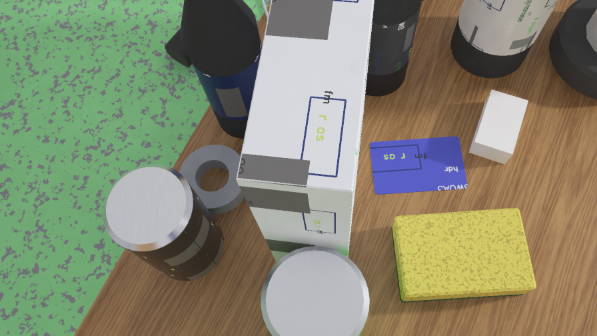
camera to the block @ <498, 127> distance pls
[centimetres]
49.0
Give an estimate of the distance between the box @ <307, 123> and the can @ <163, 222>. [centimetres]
14.8
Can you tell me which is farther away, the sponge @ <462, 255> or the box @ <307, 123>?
sponge
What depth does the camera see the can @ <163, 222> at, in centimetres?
37.3
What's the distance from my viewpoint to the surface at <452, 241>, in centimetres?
44.5
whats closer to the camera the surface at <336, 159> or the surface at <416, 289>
surface at <336, 159>
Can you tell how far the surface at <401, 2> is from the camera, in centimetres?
40.9
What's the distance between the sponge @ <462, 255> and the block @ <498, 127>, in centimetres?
13.1
